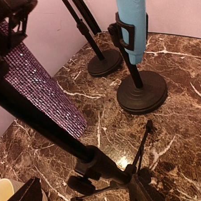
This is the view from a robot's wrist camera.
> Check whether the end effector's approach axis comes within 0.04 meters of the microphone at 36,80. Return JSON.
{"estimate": false}
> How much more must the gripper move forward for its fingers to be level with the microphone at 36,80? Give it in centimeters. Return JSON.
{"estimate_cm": 6.0}
